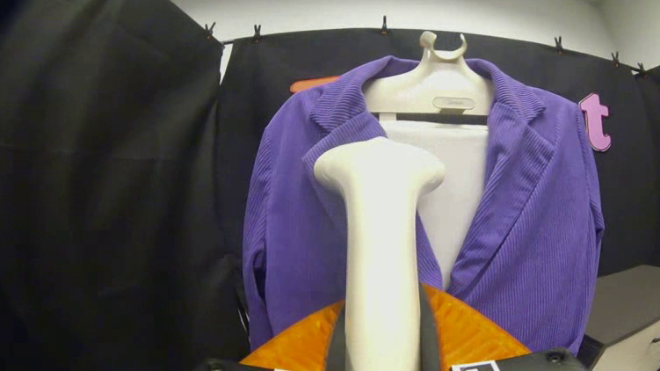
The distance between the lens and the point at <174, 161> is 0.795 m.
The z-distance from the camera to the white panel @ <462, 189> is 0.267 m.
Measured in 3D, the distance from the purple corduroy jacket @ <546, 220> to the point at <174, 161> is 0.911 m.
